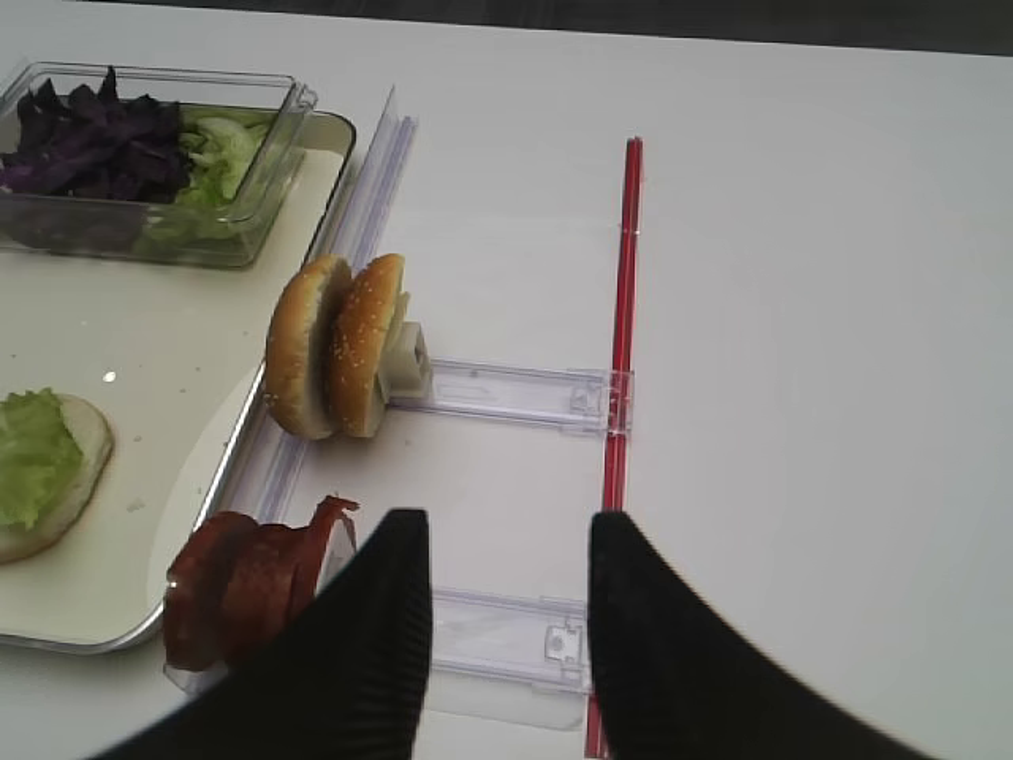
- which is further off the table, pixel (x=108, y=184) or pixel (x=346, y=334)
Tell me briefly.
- Pixel (x=346, y=334) is higher.
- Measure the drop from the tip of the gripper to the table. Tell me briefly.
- The tips are 225 millimeters up.
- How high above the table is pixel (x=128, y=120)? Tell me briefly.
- Its height is 36 millimeters.
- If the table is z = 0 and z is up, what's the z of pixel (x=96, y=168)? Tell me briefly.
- Its height is 26 millimeters.
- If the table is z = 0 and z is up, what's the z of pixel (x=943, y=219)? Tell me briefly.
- It's 0 millimeters up.
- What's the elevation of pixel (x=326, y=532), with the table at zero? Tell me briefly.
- It's 57 millimeters up.
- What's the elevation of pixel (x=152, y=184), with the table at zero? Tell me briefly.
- Its height is 15 millimeters.
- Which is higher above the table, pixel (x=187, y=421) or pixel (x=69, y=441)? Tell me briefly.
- Pixel (x=69, y=441) is higher.
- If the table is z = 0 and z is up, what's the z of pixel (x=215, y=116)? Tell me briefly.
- It's 27 millimeters up.
